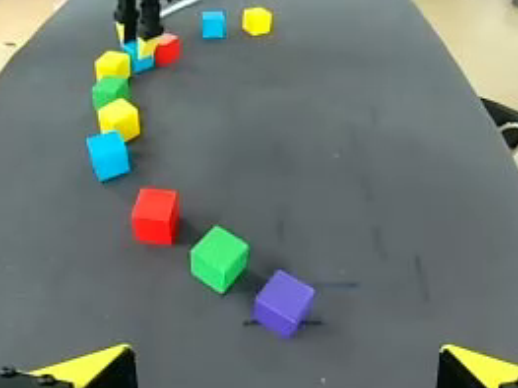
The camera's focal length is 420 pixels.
the purple cube at (282,304) depth (from camera):
10 in.
the yellow cube at (117,117)–the red cube at (156,215) distance:
5 in.
the yellow cube at (117,117) vs the green cube at (221,255) nearer:
The green cube.
the red cube at (156,215) z distance from camera:
12 in.
distance the green cube at (221,255) to the purple cube at (282,304):
2 in.
